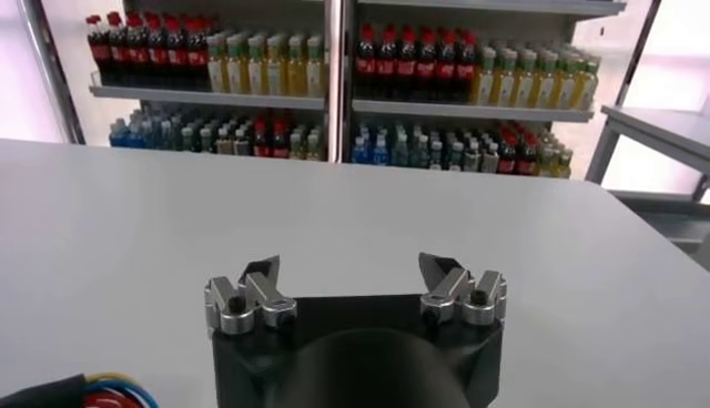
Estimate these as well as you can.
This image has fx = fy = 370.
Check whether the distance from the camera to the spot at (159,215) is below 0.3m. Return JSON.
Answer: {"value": false}
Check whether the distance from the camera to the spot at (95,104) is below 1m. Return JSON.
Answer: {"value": false}
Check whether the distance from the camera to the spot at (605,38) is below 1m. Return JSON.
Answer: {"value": false}
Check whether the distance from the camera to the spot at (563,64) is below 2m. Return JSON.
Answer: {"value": true}
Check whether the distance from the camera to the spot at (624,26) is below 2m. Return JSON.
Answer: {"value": true}
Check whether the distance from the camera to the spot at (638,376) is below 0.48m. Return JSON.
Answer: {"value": true}
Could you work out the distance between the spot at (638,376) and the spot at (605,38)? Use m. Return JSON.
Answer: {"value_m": 1.51}
